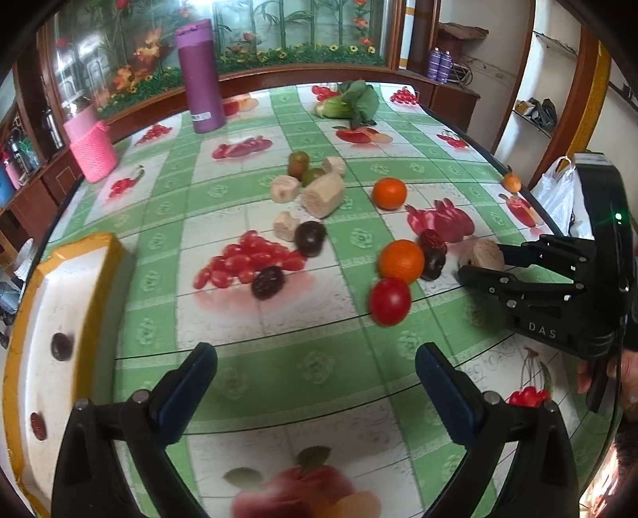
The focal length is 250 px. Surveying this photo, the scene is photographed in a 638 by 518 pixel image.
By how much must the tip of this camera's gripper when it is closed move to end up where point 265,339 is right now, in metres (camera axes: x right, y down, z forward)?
(-0.034, 0.009, 0.030)

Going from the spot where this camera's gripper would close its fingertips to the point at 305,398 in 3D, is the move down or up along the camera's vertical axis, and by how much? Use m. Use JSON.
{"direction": "down", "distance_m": 0.043}

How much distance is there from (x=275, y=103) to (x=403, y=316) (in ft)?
1.56

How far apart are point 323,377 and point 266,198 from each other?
7.06 inches

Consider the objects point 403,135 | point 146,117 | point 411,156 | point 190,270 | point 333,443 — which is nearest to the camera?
point 333,443

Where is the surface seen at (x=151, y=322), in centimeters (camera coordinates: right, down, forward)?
(-13.1, 3.8, 16.2)

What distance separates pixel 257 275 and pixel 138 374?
0.404 ft

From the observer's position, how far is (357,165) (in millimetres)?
279

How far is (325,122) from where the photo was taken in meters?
0.36

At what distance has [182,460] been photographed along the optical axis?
107mm

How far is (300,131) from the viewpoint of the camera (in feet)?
1.10

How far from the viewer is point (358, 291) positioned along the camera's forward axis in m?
0.18

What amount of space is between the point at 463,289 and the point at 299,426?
16.9 centimetres

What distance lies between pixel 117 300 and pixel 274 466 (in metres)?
0.17

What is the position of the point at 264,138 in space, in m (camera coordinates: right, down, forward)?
(-0.076, -0.203, 0.322)

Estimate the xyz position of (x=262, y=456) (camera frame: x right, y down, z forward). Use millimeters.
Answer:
(-32, 109, 115)

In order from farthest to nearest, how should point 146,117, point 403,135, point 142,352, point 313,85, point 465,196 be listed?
point 146,117 > point 313,85 > point 403,135 > point 465,196 > point 142,352

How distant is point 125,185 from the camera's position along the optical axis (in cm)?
27.3

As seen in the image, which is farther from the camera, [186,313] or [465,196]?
[465,196]

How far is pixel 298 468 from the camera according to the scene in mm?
111

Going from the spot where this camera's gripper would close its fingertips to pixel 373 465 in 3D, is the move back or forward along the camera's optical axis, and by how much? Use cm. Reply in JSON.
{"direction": "back", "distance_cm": 1.8}

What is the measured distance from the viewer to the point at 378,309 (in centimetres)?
15.4

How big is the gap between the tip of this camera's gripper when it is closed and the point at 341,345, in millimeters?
36

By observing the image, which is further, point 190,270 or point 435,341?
point 190,270

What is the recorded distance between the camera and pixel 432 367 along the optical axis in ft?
0.29

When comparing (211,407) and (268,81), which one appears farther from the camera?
(268,81)

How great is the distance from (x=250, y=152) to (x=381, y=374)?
308 mm
